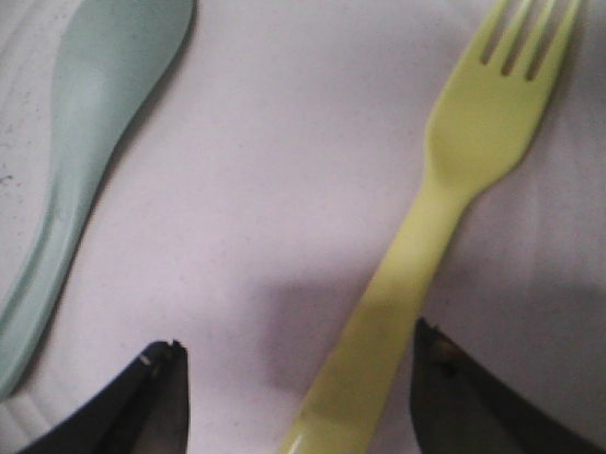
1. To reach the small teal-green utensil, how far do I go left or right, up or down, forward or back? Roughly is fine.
left 48mm / up 69mm / forward 65mm
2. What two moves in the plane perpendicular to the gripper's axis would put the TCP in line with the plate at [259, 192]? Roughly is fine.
left 11mm / up 26mm
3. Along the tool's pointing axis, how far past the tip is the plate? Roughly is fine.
54mm
